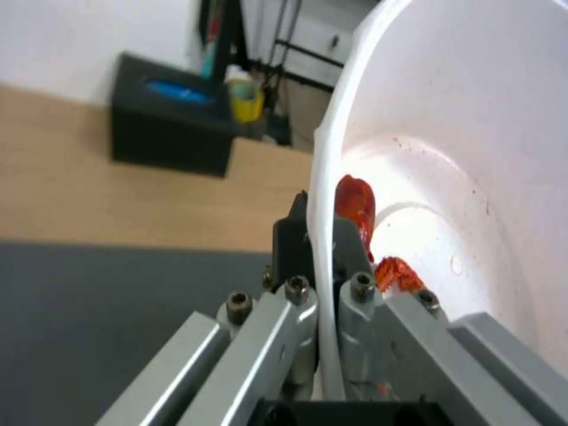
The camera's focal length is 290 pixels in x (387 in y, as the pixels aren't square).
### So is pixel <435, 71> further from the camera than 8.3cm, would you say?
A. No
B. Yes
B. Yes

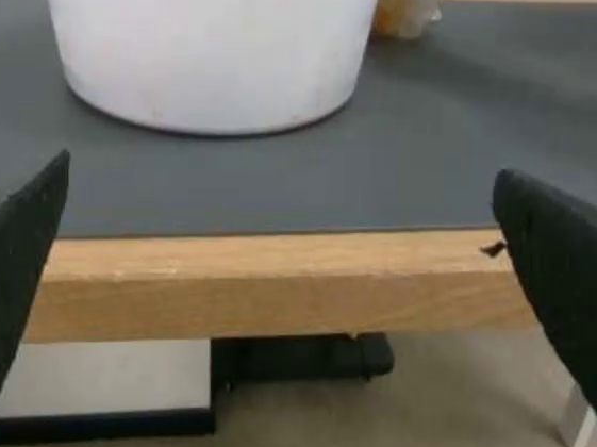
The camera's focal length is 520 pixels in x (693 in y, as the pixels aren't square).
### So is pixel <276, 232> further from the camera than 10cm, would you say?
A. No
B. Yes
B. Yes

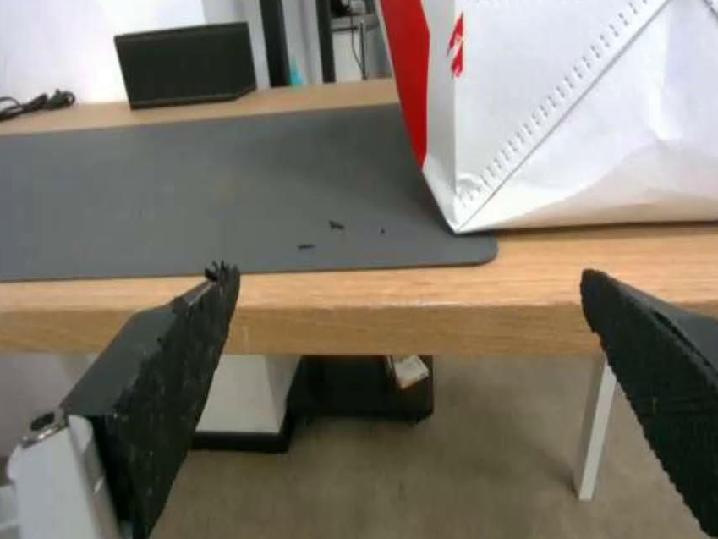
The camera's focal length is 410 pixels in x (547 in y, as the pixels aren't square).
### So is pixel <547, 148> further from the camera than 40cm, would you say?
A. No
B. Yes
A. No

